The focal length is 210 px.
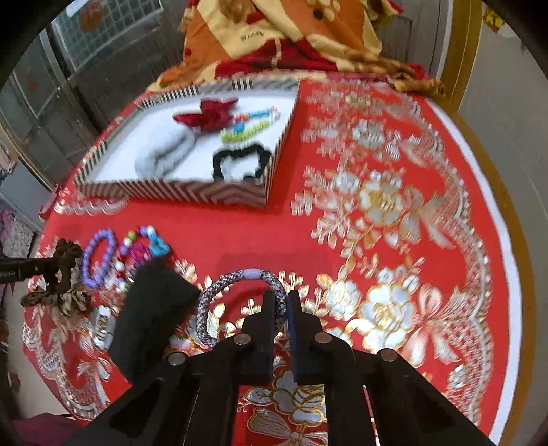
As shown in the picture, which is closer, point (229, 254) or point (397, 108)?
point (229, 254)

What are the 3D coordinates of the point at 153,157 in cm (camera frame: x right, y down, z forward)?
(-13.8, -9.6, 19.5)

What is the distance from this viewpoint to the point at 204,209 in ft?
0.645

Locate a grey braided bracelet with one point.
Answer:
[239, 295]

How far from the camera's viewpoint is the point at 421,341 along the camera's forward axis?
125 mm

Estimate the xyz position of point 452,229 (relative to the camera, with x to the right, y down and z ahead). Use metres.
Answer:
(0.182, -0.014, 0.162)

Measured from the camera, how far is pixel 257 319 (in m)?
0.089

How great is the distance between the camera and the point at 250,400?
0.122 metres

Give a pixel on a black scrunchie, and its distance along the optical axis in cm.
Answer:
[239, 165], 21.5 cm

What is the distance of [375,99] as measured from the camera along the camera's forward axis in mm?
277

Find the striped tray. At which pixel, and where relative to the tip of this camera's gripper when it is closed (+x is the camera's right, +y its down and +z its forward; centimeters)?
(171,193), offset (-10.7, -8.7, 6.2)

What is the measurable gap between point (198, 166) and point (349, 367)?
0.784 feet

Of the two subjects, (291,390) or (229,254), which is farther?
(229,254)

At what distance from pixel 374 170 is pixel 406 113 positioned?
0.193 metres

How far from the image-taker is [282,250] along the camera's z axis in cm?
17.1

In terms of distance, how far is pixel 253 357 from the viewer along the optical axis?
69mm

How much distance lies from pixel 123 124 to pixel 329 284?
0.444 metres

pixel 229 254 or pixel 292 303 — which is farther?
pixel 229 254

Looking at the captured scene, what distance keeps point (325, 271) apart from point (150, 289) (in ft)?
0.440

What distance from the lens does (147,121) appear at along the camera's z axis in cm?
31.0
